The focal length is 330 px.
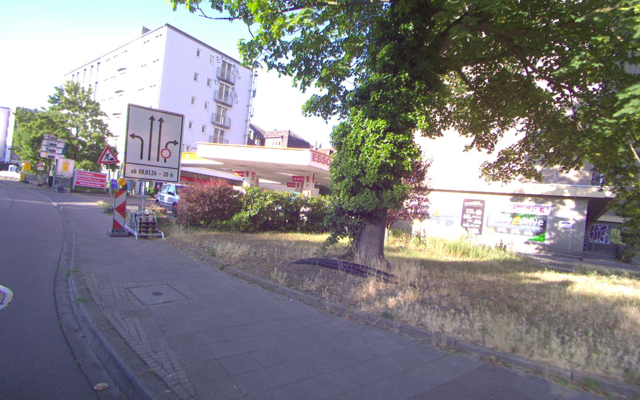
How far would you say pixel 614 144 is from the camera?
5.68 metres

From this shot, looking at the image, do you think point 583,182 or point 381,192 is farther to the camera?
point 583,182

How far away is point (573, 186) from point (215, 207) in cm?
2048

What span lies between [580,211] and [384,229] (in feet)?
64.3

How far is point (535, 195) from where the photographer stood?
69.0ft

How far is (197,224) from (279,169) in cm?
1394

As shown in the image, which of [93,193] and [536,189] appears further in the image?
[93,193]

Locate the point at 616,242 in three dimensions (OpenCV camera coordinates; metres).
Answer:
(33.36, 3.69, 37.22)

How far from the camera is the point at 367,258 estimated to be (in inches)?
238

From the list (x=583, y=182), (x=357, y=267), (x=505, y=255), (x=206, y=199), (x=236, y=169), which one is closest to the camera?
(x=357, y=267)

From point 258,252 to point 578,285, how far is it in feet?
24.9

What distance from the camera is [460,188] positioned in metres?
23.5

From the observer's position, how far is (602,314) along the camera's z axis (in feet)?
16.8

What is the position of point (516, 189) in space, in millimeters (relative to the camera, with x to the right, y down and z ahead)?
(12665, -1194, 21337)

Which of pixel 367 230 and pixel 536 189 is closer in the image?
pixel 367 230

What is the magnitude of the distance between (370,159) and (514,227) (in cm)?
2027

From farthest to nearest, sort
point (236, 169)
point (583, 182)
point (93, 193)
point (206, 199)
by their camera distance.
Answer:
point (93, 193) > point (236, 169) > point (583, 182) > point (206, 199)

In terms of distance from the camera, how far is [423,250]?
11171 millimetres

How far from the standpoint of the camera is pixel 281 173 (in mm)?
26658

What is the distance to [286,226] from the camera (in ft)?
40.0

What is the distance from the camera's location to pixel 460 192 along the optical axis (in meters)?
23.9

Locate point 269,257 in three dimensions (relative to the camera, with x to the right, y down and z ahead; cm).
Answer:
(-107, 97, 683)

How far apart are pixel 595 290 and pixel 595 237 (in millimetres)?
40419
